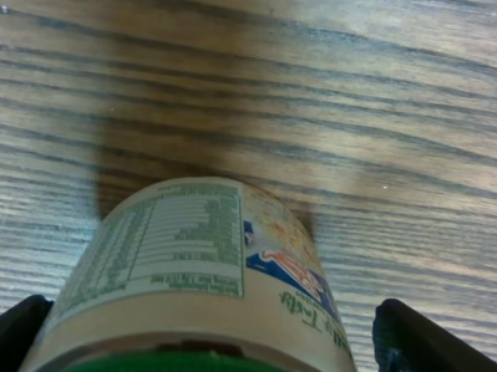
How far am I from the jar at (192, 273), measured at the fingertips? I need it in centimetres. It's 2.9cm.
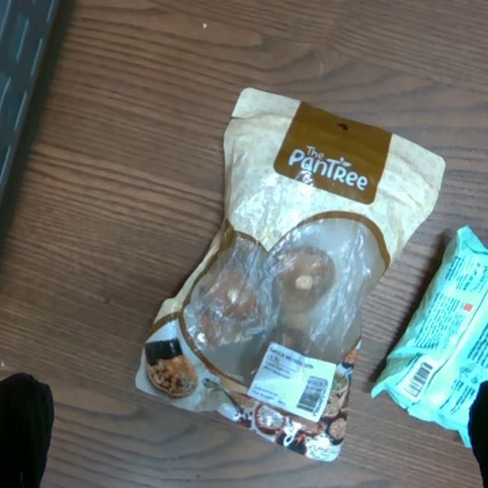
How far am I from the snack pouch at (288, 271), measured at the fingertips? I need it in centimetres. It's 18.9cm.
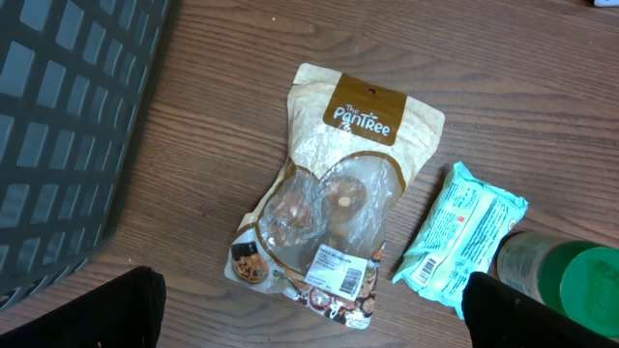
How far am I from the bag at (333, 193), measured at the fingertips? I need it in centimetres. It's 18.9cm.
